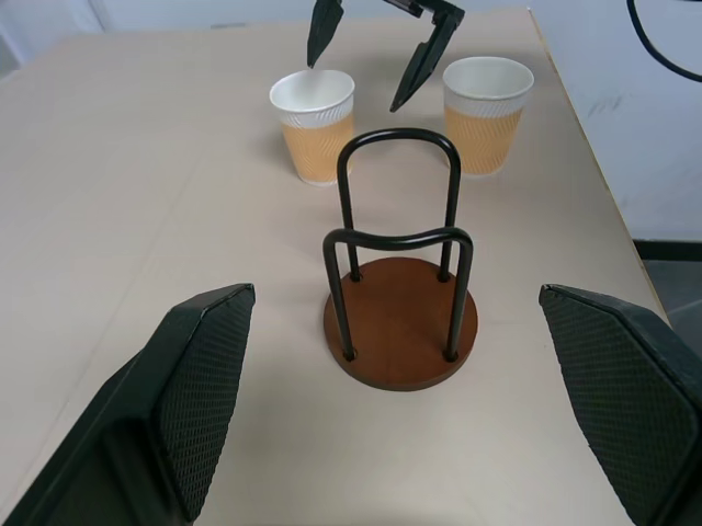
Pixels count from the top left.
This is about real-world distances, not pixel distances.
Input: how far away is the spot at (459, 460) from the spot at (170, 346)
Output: 22.0 centimeters
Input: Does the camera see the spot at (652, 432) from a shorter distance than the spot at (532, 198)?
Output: Yes
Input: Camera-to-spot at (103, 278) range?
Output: 36.3 centimeters
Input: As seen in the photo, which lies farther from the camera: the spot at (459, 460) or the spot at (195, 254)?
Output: The spot at (195, 254)
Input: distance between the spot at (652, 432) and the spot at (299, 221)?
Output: 33.6 centimeters
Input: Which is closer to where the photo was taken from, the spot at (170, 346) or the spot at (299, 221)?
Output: The spot at (170, 346)
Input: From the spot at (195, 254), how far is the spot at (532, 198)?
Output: 29.3 centimeters
